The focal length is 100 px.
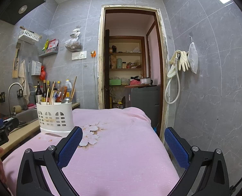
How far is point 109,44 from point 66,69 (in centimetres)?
162.1

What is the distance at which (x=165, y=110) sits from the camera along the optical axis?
1.03 m

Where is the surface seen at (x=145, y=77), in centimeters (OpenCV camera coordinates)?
(56.1, -47.0, 214.5)

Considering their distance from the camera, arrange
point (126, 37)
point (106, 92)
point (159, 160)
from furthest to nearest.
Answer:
point (126, 37) → point (106, 92) → point (159, 160)

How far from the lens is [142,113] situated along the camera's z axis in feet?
1.86

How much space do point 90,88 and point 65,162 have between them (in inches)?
37.82

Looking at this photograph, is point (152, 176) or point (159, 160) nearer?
point (152, 176)

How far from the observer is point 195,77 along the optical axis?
0.64 m

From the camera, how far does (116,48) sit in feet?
6.94

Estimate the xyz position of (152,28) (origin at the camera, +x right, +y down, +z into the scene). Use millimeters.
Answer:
(599, -1362, 1490)

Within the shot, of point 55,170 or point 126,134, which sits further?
point 126,134

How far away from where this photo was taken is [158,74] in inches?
60.89

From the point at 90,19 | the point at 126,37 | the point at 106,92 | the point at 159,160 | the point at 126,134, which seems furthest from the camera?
the point at 126,37

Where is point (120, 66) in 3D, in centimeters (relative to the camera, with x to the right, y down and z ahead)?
(-0.3, -72.4, 219.8)

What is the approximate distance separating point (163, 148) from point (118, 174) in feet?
0.52

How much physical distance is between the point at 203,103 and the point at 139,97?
0.89 m

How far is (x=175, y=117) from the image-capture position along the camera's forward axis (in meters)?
1.00

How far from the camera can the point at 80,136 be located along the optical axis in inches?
4.00

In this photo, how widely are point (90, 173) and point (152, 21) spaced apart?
84.49 inches

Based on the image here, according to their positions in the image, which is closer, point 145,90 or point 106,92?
point 145,90

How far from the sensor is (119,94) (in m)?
2.32

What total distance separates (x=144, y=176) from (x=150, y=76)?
80.31 inches

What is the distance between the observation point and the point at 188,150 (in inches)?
2.38
